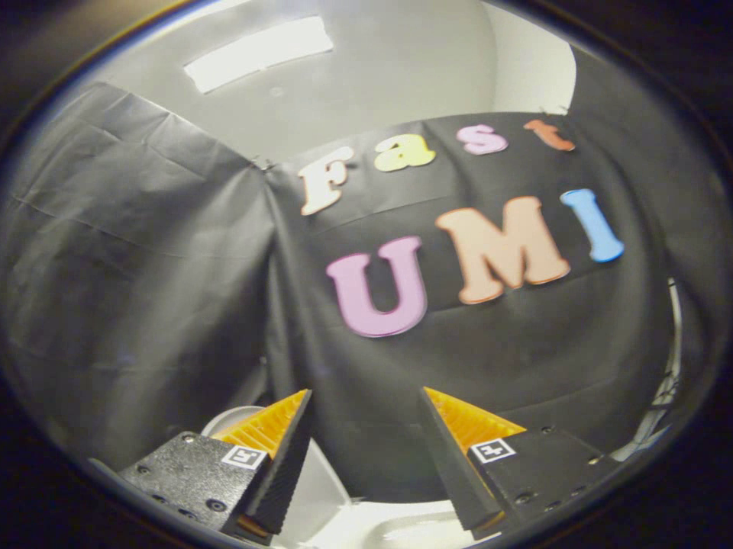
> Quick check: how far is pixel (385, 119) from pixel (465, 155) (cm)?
61.6 cm.
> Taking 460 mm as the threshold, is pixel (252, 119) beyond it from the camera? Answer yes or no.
Yes.
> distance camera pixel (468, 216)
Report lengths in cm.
66.9 cm.
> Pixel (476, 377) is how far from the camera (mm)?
486 mm.
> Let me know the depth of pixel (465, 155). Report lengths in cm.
78.2 cm.
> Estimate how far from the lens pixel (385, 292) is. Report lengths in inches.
25.7 in.
